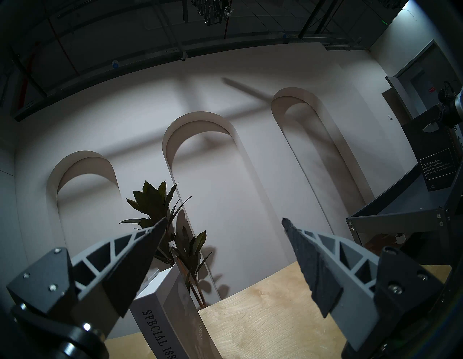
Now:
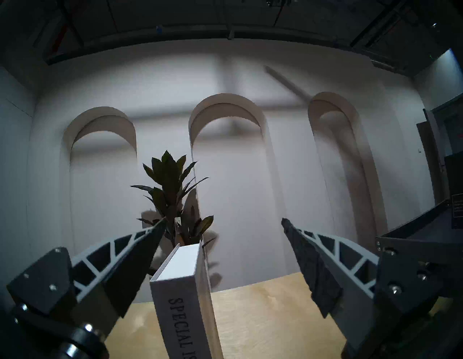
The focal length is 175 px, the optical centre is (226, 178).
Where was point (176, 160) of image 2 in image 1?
[157, 188]
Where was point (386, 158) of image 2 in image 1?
[357, 135]
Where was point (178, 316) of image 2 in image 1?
[151, 322]
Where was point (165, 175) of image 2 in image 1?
[150, 205]
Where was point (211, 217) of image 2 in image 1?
[204, 233]
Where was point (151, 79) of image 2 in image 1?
[118, 115]
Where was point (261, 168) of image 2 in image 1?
[241, 174]
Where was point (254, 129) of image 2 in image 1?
[226, 139]
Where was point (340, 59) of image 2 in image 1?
[292, 53]
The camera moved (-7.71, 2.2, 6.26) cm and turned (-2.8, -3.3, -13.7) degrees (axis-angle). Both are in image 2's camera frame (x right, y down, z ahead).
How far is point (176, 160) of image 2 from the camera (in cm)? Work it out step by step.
Match in image 1: (157, 188)
Lens distortion: small
With the camera's turn undone = (157, 188) rotated by (2.8, 3.3, 13.7) degrees = (169, 164)
Disparity in x = 169 - 176 = -7 px, too small to triangulate
Depth ~ 157.4 cm
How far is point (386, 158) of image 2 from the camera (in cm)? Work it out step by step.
Match in image 1: (357, 135)
Lens distortion: too large to triangulate
Depth ~ 190.2 cm
